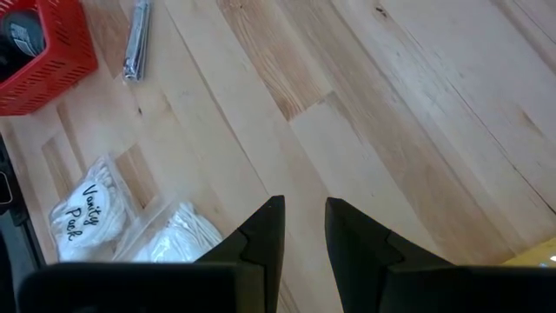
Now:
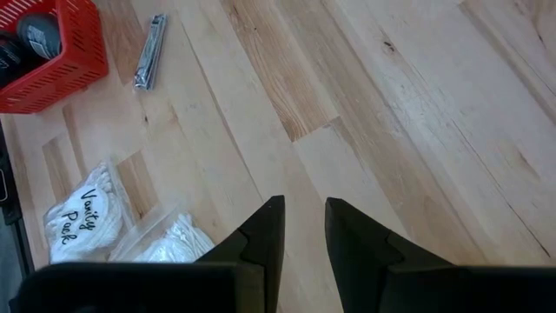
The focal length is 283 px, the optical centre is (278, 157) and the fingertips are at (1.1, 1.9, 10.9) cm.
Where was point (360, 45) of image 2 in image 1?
[350, 13]
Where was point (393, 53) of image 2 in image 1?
[386, 19]
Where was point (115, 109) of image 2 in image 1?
[108, 104]
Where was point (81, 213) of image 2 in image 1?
[84, 209]
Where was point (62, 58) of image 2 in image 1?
[48, 54]
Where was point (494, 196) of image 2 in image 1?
[498, 159]
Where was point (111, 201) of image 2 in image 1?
[112, 195]
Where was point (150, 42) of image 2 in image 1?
[136, 30]
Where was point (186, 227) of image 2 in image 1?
[188, 215]
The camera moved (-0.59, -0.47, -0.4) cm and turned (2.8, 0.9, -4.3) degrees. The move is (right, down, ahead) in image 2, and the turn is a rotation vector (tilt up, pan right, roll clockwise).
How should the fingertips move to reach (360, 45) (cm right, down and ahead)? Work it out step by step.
In image 1: (350, 13)
Lens distortion: small
Corrected for the turn = (350, 13) rotated by (-2.8, -0.9, 4.3) degrees = (354, 36)
Disparity in y = 36 − 45 = -9 px, too small to triangulate
Depth ≈ 22.3 cm
Right of the camera = (x − centre x) × depth ÷ focal length = (360 − 278) × 22.3 ÷ 283 = 6.5 cm
Down from the camera = (y − centre y) × depth ÷ focal length = (45 − 157) × 22.3 ÷ 283 = -8.8 cm
From the fingertips = (right, down, depth) − fingertips = (6.5, -8.8, 22.3) − (1.1, 1.9, 10.9) = (5.4, -10.7, 11.4) cm
Between the fingers? no
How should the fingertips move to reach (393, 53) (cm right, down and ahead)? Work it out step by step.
In image 1: (386, 19)
Lens distortion: small
Corrected for the turn = (386, 19) rotated by (-2.8, -0.9, 4.3) degrees = (388, 44)
Disparity in y = 44 − 53 = -9 px, too small to triangulate
Depth ≈ 21.4 cm
Right of the camera = (x − centre x) × depth ÷ focal length = (393 − 278) × 21.4 ÷ 283 = 8.7 cm
Down from the camera = (y − centre y) × depth ÷ focal length = (53 − 157) × 21.4 ÷ 283 = -7.9 cm
From the fingertips = (right, down, depth) − fingertips = (8.7, -7.9, 21.4) − (1.1, 1.9, 10.9) = (7.6, -9.8, 10.5) cm
Between the fingers? no
